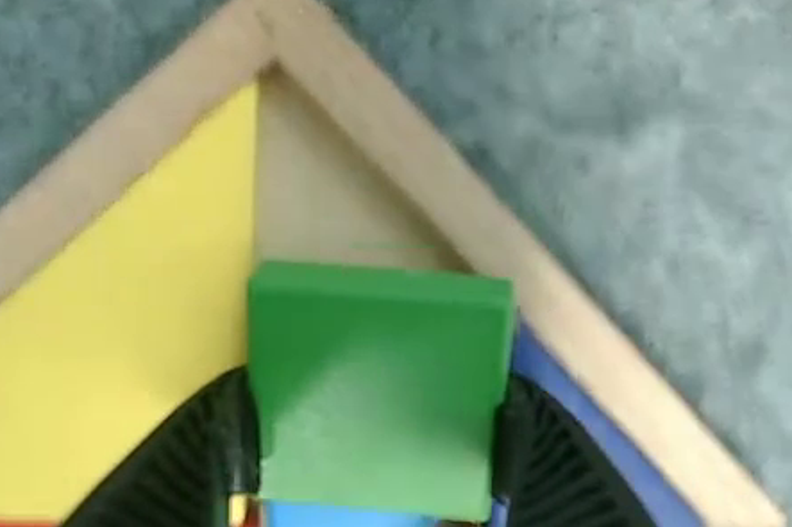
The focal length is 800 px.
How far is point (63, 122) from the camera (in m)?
0.125
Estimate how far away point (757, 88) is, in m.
0.129
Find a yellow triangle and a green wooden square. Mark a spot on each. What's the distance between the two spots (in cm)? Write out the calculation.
Yellow triangle: at (29, 409), depth ≈ 12.0 cm
Green wooden square: at (379, 365), depth ≈ 11.4 cm
Difference across the image ≈ 5.3 cm
Depth difference = 12.0 - 11.4 = 0.6 cm
Straight-line distance = sqrt(difference across the image^2 + depth difference^2) = sqrt(5.3^2 + 0.6^2) = 5.3 cm
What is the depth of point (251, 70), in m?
0.118
